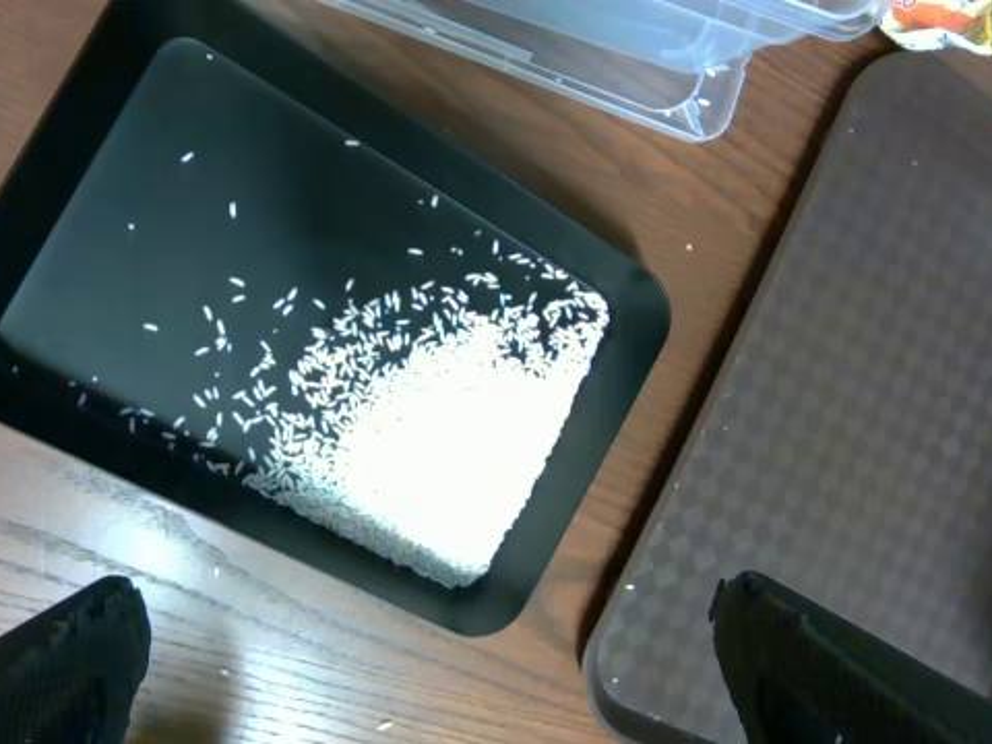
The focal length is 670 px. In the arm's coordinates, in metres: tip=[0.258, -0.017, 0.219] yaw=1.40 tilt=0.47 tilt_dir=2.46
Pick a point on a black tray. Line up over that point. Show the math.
Black tray: at (267, 102)
Spot straight below the gripper: (306, 419)
Gap right in the image ≈ -0.018 m
Gap up in the image ≈ 0.146 m
Image right, in the arm's axes = (cos(yaw), sin(yaw)) = (cos(1.40), sin(1.40)) = (0.170, 0.985)
Image up, in the arm's axes = (-sin(yaw), cos(yaw)) = (-0.985, 0.170)
Move = gap right * image right + gap up * image up = -0.018 * (0.170, 0.985) + 0.146 * (-0.985, 0.170) = (-0.147, 0.007) m
Target = tip + move = (0.258, -0.017) + (-0.147, 0.007) = (0.111, -0.010) m
Length of the move = sqrt((-0.147)^2 + 0.007^2) = 0.147 m
Lined up before moving (within 0.02 m)? 0.147 >= 0.02, so no
